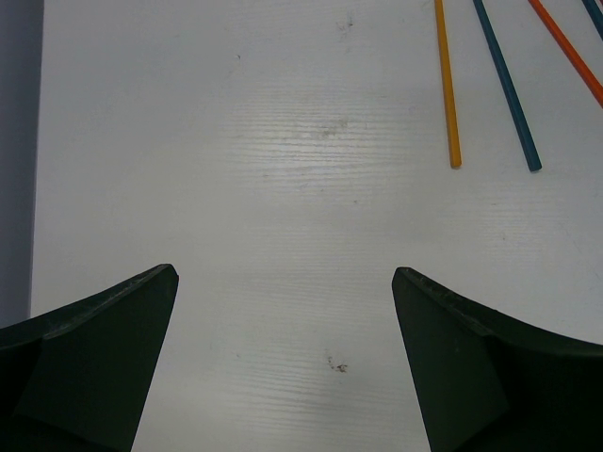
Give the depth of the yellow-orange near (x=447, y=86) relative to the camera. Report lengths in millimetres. The camera is 278 mm from the yellow-orange near (x=447, y=86).
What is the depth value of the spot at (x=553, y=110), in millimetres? I'd say 266 mm.
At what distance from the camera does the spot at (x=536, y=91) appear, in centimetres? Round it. The camera is 27 cm from the spot at (x=536, y=91).
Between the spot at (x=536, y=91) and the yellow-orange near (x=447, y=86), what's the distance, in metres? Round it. I get 0.06 m.
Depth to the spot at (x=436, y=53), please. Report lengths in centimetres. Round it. The depth is 28 cm.
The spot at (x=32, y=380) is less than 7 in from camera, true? yes
